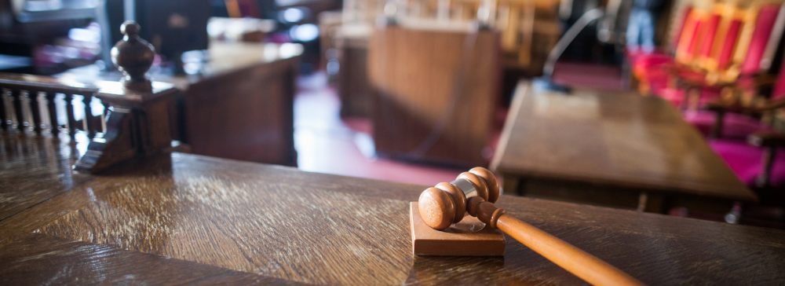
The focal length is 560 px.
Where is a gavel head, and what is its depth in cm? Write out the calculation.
Location: (456, 197)
Opposite edges: (420, 216), (495, 177)
Size in pixels = sqrt((495 - 420)^2 + (216 - 177)^2) = 85 px
Real size: about 9.5 cm
Depth = focal length * real size / size in pixels = 560 * 9.5 / 85 = 62.6 cm
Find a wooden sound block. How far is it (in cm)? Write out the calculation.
Location: (454, 238)
Opposite edges: (411, 232), (505, 244)
Size in pixels = sqrt((505 - 411)^2 + (244 - 232)^2) = 95 px
Real size: about 10.6 cm
Depth = focal length * real size / size in pixels = 560 * 10.6 / 95 = 62.5 cm
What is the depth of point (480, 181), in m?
0.649
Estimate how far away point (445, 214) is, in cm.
61.4
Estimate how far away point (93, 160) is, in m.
0.785
